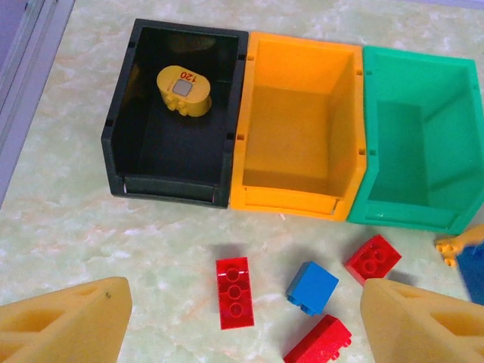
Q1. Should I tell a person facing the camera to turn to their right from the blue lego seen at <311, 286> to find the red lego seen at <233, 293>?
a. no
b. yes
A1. b

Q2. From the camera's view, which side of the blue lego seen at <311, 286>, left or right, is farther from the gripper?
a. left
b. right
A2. b

